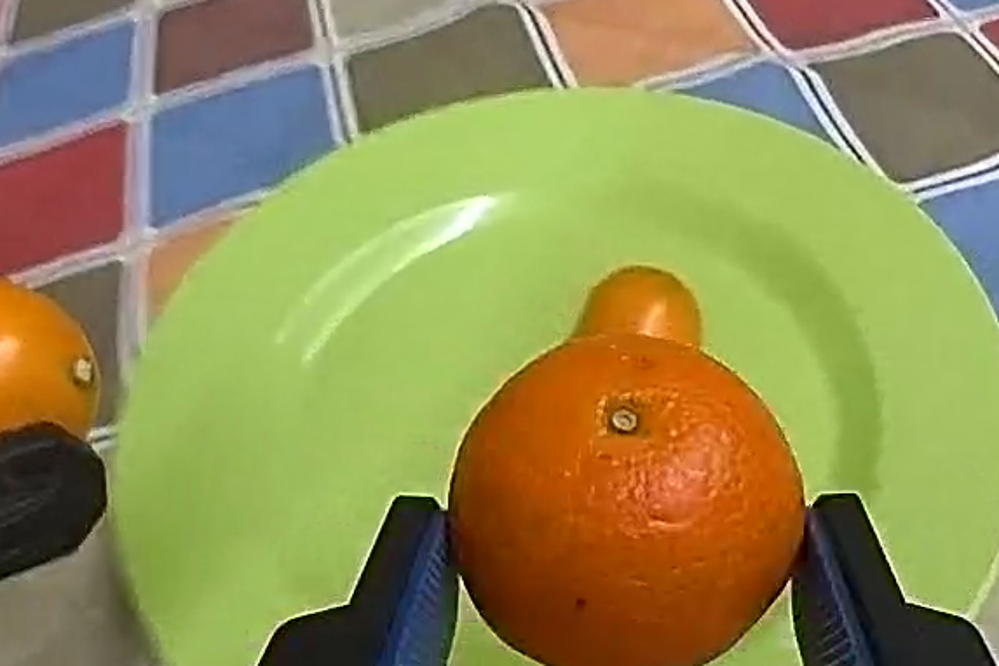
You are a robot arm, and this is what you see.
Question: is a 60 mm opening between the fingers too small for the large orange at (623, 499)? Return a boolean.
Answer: false

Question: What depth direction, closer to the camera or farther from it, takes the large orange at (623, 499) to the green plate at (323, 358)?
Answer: farther

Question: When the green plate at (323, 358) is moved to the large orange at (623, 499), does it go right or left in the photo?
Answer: right

